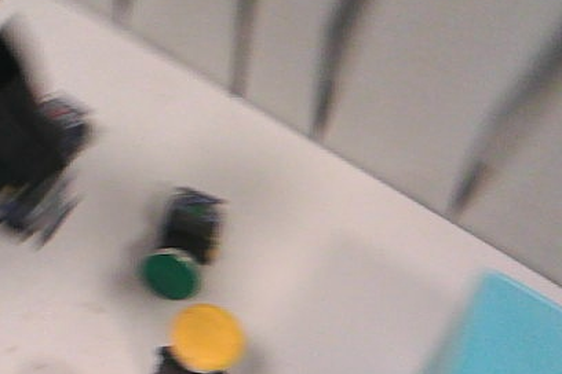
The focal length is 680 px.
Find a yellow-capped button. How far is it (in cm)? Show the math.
Pixel: (205, 332)
Edge pixels: (171, 338), (243, 338)
Span in pixels = 243 - 171 = 72 px
Physical span ≈ 3.7 cm
Depth = focal length × physical span / span in pixels = 680 × 3.7 / 72 = 34.9 cm
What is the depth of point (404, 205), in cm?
56.0
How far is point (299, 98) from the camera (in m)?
0.557
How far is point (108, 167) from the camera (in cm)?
50.1
